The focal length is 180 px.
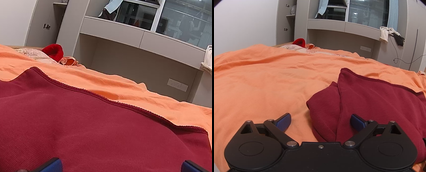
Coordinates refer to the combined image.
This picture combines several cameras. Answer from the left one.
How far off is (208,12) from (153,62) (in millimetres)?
1211

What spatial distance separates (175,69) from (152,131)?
213.5cm

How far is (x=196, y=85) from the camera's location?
1790 mm

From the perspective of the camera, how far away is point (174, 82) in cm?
225.8

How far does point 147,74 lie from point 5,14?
74.12 inches

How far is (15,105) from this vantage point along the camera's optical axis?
0.21 metres

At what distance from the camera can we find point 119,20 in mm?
2658

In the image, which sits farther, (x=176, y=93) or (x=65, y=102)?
(x=176, y=93)

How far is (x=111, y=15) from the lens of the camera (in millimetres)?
2167

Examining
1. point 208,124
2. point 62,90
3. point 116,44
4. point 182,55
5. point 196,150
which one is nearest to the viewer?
point 196,150

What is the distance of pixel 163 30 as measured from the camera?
252.6 centimetres

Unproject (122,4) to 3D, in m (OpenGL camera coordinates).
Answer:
(0.224, 1.241, -2.604)

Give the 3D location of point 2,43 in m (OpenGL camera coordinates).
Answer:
(-1.143, 0.511, -1.795)

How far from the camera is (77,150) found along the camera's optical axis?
0.17 metres

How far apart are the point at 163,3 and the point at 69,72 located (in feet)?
7.40

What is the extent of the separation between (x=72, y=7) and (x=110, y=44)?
0.74 m

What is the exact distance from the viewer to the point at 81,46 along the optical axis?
223.2cm

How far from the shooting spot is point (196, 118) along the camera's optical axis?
0.49 metres

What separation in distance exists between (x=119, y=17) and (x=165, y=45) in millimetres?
1176

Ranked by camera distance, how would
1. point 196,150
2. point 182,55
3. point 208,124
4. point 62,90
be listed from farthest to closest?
1. point 182,55
2. point 208,124
3. point 62,90
4. point 196,150

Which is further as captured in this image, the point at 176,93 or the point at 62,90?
the point at 176,93

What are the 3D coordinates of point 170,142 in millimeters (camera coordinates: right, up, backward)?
(101, -86, -267)

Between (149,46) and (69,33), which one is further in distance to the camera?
(69,33)
